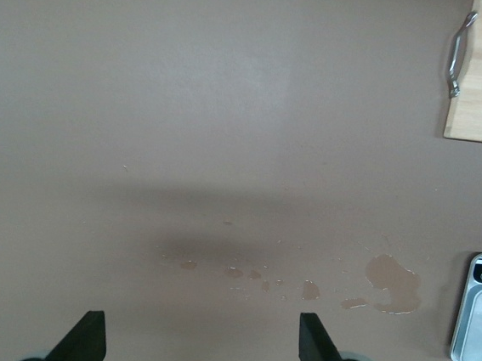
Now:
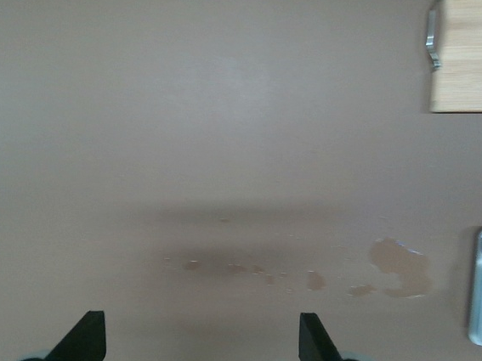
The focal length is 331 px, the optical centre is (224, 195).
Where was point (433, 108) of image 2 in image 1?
[446, 133]
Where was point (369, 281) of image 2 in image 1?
[362, 295]
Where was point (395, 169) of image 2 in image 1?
[402, 189]
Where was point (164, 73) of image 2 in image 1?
[183, 65]
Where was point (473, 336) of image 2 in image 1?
[453, 355]
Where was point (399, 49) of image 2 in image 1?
[422, 71]
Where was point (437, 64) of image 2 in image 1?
[456, 90]
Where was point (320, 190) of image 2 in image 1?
[327, 202]
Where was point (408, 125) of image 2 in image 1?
[420, 147]
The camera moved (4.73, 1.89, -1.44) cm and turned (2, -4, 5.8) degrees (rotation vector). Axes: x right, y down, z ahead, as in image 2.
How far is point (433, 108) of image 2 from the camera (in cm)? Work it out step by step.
Same point in image 1: (446, 133)
Lens distortion: small
Corrected for the turn = (446, 133) rotated by (-2, 4, -5.8) degrees = (472, 118)
Parallax in x = 472 - 433 = 39 px
Pixels from centre = 472 - 224 = 248 px
Depth = (focal length * move right - pixels from centre * move ahead) / parallax = (331 * 4.73 - 248 * (-1.44)) / 39 = (1565.63 - (-357.12)) / 39 = 1922.75 / 39 = 49.3 cm
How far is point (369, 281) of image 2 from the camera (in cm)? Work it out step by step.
Same point in image 1: (362, 295)
Lens distortion: small
Corrected for the turn = (362, 295) rotated by (-2, 4, -5.8) degrees = (402, 295)
Parallax in x = 402 - 369 = 33 px
Pixels from centre = 402 - 224 = 178 px
Depth = (focal length * move right - pixels from centre * move ahead) / parallax = (331 * 4.73 - 178 * (-1.44)) / 33 = (1565.63 - (-256.32)) / 33 = 1821.95 / 33 = 55.2 cm
